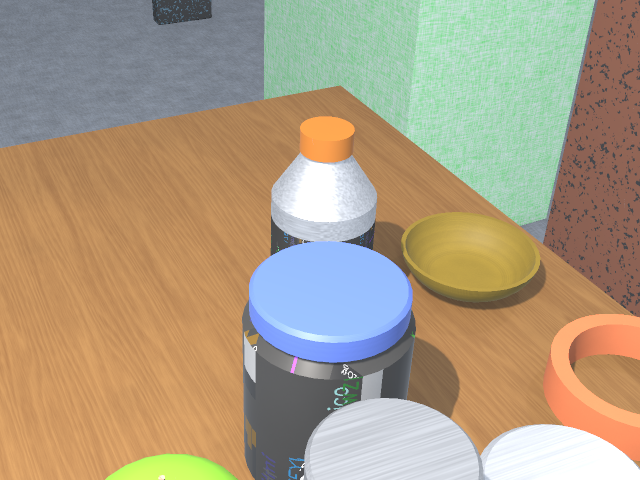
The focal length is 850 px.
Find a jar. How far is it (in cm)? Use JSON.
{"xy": [319, 345], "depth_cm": 35.7}
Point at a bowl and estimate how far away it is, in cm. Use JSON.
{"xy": [469, 256], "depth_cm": 59.9}
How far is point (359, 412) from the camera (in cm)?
34.2
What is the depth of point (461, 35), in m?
1.813
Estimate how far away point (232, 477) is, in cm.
35.4
